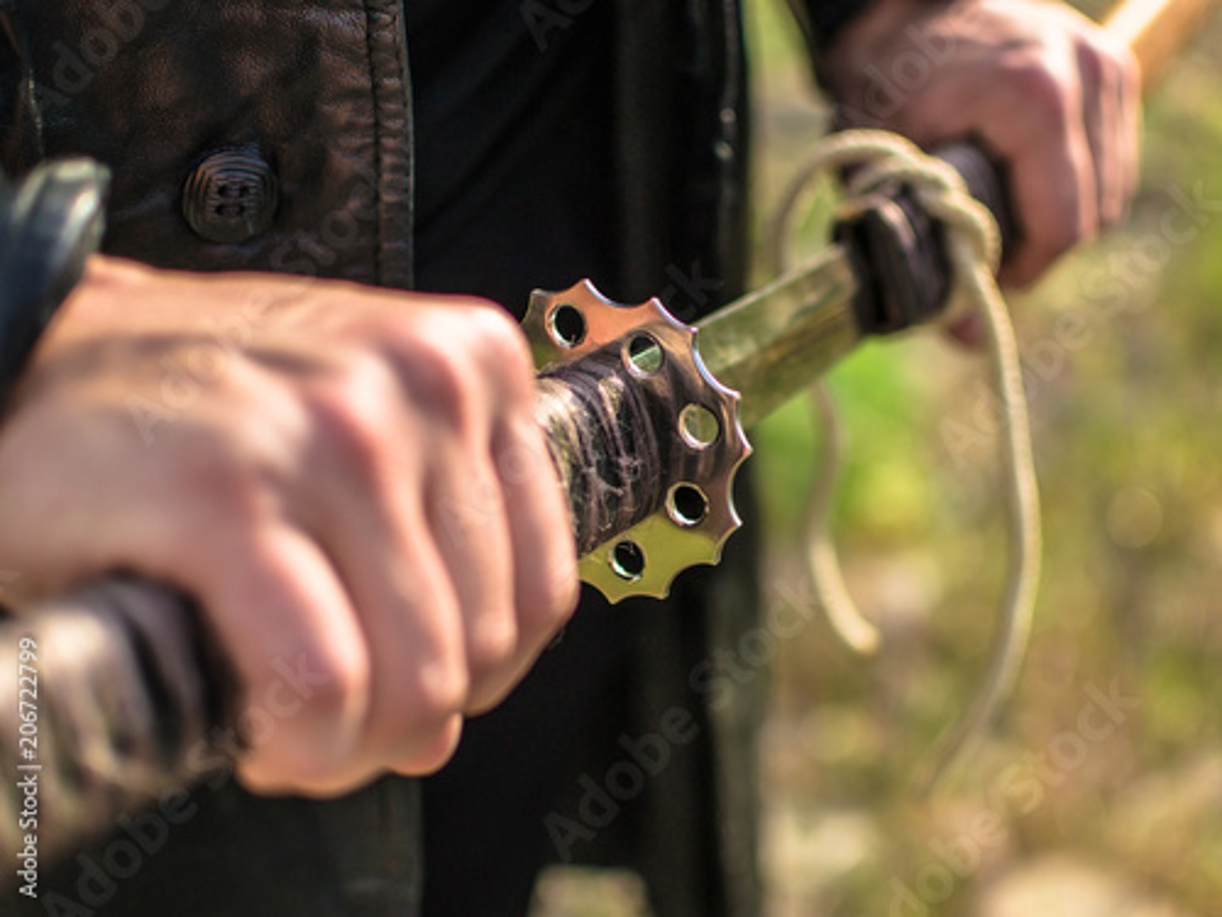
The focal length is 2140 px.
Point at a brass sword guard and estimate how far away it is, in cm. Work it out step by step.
Location: (685, 424)
Opposite edges: (590, 282), (692, 566)
Size in the image = sqrt((692 - 590)**2 + (566 - 282)**2) = 302 px
Physical size ~ 6.3 cm
Distance from the camera = focal length * physical size / size in the image = 2140 * 6.3 / 302 = 44.6 cm
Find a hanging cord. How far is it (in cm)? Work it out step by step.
Location: (1008, 390)
Opposite edges: (895, 135), (954, 761)
Size in the image = sqrt((954 - 895)**2 + (761 - 135)**2) = 629 px
Physical size ~ 18.1 cm
Distance from the camera = focal length * physical size / size in the image = 2140 * 18.1 / 629 = 61.6 cm
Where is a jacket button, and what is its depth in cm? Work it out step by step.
Location: (230, 196)
Opposite edges: (191, 228), (267, 165)
Size in the image = sqrt((267 - 191)**2 + (228 - 165)**2) = 99 px
Physical size ~ 2.3 cm
Distance from the camera = focal length * physical size / size in the image = 2140 * 2.3 / 99 = 49.7 cm
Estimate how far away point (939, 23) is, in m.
0.661
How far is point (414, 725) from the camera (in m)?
0.348
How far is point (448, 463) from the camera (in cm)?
35.5
